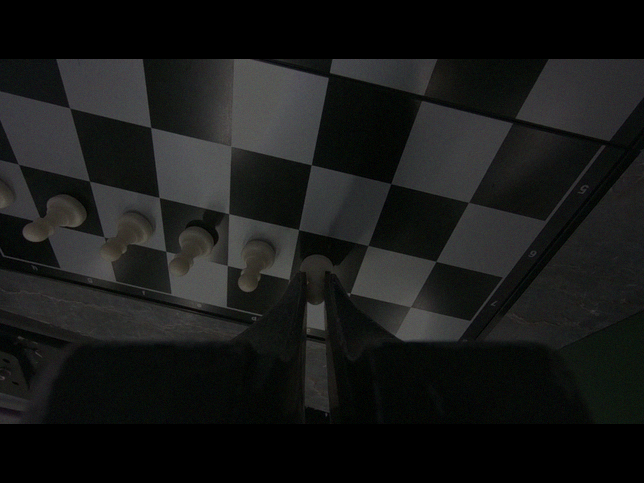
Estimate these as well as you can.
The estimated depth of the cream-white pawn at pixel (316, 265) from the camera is 14.8cm.
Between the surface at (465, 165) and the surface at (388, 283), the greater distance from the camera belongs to the surface at (388, 283).
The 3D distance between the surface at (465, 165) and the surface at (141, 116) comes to 12.2cm.
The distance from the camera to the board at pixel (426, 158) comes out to 11.9cm.
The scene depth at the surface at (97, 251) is 16.8cm.
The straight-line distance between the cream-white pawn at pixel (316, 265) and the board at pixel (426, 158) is 6.4cm.
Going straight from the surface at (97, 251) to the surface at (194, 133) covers 9.3cm.
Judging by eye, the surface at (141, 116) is 12.2cm from the camera.
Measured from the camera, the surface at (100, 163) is 13.6cm away.
